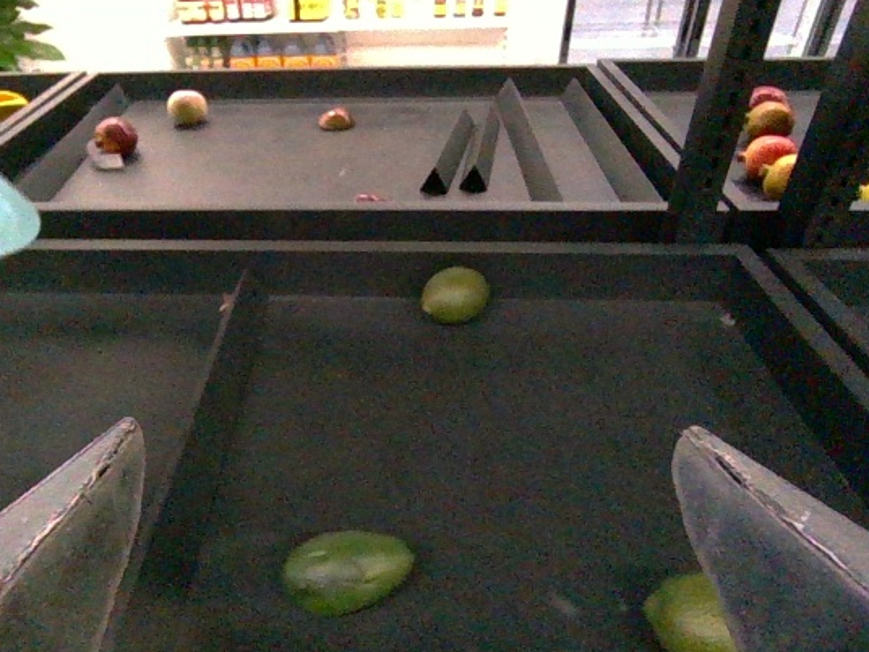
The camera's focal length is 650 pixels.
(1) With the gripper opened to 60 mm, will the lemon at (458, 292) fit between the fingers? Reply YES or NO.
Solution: NO
